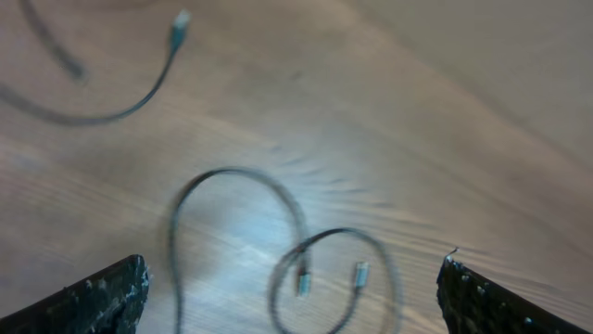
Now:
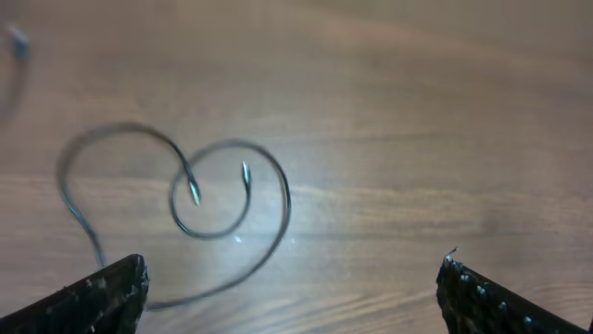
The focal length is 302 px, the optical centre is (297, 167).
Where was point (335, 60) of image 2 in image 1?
[479, 167]
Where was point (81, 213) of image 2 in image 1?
[173, 265]
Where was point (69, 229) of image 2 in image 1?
[155, 281]
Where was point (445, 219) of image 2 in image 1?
out of view
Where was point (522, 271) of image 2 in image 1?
out of view
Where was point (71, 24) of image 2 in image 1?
[235, 27]
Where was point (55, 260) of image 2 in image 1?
hidden
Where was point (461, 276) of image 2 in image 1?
on the gripper
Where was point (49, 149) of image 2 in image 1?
[164, 172]
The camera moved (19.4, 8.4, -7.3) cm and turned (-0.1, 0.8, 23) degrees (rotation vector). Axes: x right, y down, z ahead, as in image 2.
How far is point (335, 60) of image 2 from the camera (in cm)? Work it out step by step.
In image 1: (479, 167)
Lens distortion: small
Corrected for the turn = (479, 167) rotated by (0.1, -0.8, -23) degrees = (459, 97)
Shift in x = 459 - 335 = 124 px
Pixels from centre = 459 - 297 = 162 px
Depth = (focal length * move right - pixels from centre * move ahead) / shift = (302 * 19.4 - 162 * (-7.3)) / 124 = (5858.8 - (-1182.6)) / 124 = 7041.4 / 124 = 56.8 cm
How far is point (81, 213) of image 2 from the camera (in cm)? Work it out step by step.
In image 1: (173, 265)
Lens distortion: small
Corrected for the turn = (173, 265) rotated by (0.1, -0.8, -23) degrees = (217, 307)
Shift in x = 217 - 81 = 136 px
Pixels from centre = 217 - 297 = -80 px
Depth = (focal length * move right - pixels from centre * move ahead) / shift = (302 * 19.4 - (-80) * (-7.3)) / 136 = (5858.8 - 584) / 136 = 5274.8 / 136 = 38.8 cm
